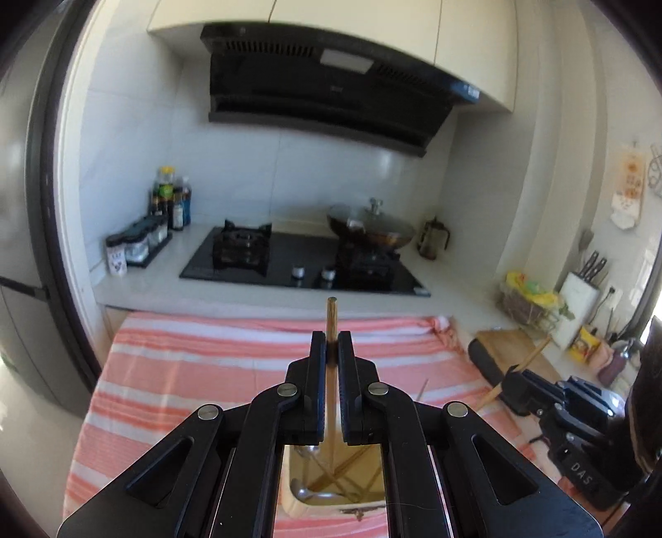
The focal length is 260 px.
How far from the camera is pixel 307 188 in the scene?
40.30 inches

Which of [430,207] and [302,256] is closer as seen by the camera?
[302,256]

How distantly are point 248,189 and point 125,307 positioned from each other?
675mm

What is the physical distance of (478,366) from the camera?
543 millimetres

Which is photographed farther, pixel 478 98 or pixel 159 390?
pixel 478 98

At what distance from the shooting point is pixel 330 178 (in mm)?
1021

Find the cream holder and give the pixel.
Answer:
(331, 503)

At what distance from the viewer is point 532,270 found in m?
0.760

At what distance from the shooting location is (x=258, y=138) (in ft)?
2.910

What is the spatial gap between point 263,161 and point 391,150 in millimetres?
545

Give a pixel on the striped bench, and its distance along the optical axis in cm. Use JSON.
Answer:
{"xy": [186, 373], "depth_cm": 40.4}

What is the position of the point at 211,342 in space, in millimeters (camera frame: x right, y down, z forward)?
(-250, 146, 489)

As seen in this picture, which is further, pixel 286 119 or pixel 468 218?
pixel 468 218

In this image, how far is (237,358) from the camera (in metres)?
0.474

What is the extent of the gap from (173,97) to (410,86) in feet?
2.948

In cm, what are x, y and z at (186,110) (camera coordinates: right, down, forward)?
(-57.2, -65.8, 75.4)

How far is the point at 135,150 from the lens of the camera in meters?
0.566

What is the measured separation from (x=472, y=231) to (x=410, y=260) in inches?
11.51

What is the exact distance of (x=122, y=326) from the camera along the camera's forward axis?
447 mm
